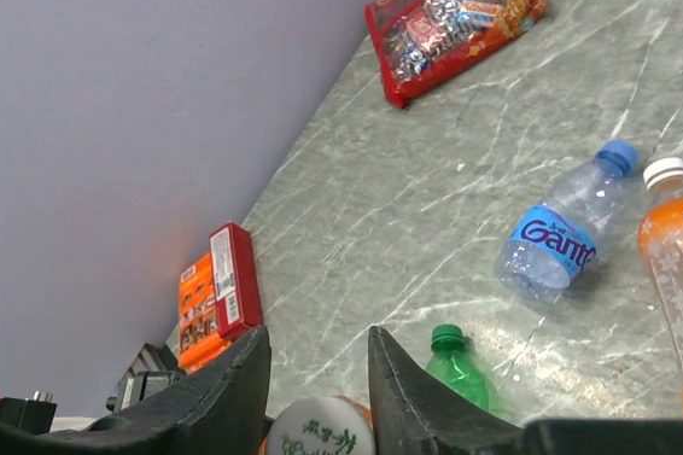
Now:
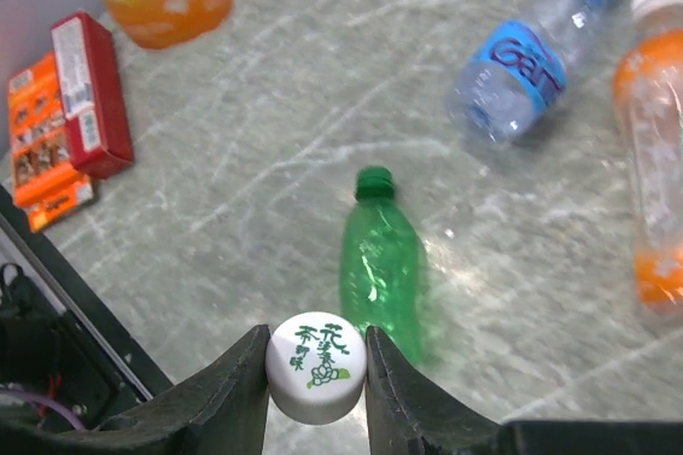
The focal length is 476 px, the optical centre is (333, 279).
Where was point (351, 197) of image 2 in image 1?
[430, 350]
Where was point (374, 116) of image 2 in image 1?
[446, 281]
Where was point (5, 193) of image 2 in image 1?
[173, 357]
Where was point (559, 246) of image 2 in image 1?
[619, 386]
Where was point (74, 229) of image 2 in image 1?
hidden
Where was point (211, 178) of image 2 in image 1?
[321, 339]
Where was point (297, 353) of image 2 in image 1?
moved
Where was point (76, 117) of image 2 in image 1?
[223, 299]
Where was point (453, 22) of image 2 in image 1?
[503, 201]
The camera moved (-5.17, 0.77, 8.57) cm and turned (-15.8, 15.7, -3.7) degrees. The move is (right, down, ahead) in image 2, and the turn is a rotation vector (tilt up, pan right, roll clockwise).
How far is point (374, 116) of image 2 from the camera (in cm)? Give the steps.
In image 1: (446, 281)
Lens distortion: small
With the camera's turn undone = (446, 281) rotated by (15.8, -15.7, 3.7) degrees = (318, 151)
Parallax in x = 318 - 374 = -56 px
Pixels from centre = 318 - 333 = -15 px
Depth = (focal length × move right - pixels from centre × move ahead) / parallax = (476 × (-5.17) - (-15) × 8.57) / (-56) = (-2460.92 - (-128.55)) / (-56) = -2332.37 / (-56) = 41.6 cm
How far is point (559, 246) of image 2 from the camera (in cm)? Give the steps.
In image 1: (619, 386)
Lens distortion: small
With the camera's turn undone = (619, 386) rotated by (15.8, -15.7, 3.7) degrees = (456, 260)
Parallax in x = 456 - 559 = -103 px
Pixels from centre = 456 - 333 = 123 px
Depth = (focal length × move right - pixels from centre × move ahead) / parallax = (476 × (-5.17) - 123 × 8.57) / (-103) = (-2460.92 - 1054.11) / (-103) = -3515.03 / (-103) = 34.1 cm
